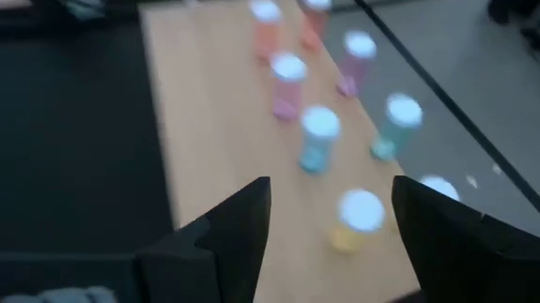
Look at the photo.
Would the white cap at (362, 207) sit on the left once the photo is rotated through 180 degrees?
yes
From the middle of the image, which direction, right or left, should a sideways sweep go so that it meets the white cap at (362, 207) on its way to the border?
right
